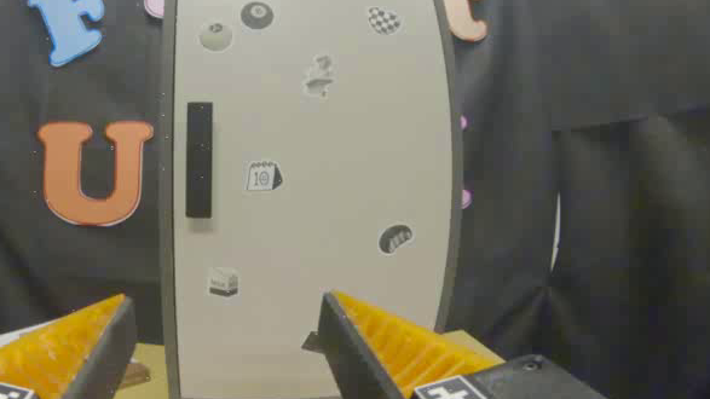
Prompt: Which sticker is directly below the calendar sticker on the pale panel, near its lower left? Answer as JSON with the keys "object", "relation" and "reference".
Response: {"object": "milk carton sticker", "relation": "below", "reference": "calendar sticker"}

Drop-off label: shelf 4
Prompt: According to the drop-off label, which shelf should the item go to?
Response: The item should go to shelf 4.

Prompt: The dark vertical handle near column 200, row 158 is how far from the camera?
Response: about 432 millimeters

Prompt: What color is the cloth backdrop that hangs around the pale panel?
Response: Black or dark grey

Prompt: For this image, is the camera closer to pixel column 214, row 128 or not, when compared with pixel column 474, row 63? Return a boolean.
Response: true

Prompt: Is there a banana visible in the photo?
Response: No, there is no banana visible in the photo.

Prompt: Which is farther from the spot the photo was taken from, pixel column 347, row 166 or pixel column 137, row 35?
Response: pixel column 137, row 35

